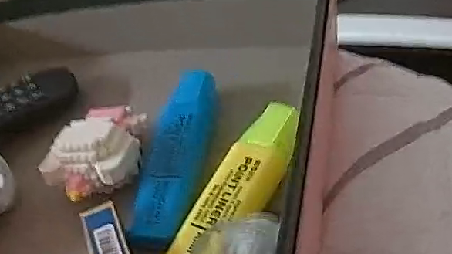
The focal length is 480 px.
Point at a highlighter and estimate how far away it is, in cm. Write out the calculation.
Pixel: (176, 152)
Opposite edges: (146, 152), (203, 167)
Size in pixels = √((203 - 146)² + (167 - 152)²) = 59 px
Physical size ≈ 2.7 cm
Distance = focal length × physical size / size in pixels = 480 × 2.7 / 59 = 22.0 cm
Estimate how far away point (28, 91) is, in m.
0.249
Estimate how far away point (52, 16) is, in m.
0.278
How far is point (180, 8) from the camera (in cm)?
26.6
